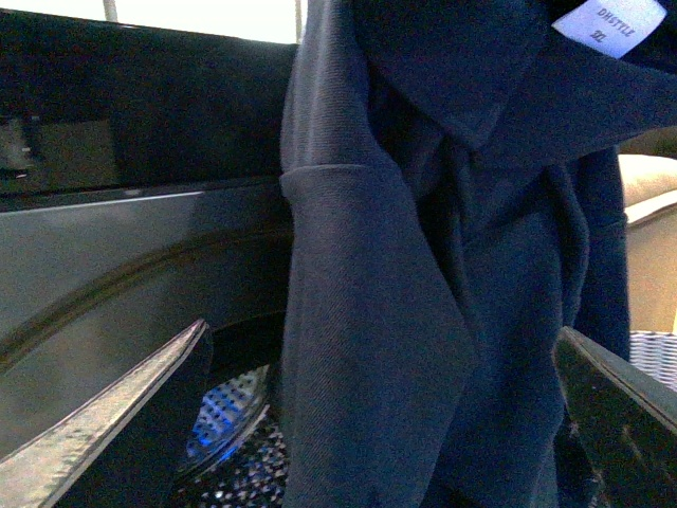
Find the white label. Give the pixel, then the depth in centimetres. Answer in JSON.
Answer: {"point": [599, 23], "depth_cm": 14.6}
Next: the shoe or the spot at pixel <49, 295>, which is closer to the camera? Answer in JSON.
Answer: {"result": null}
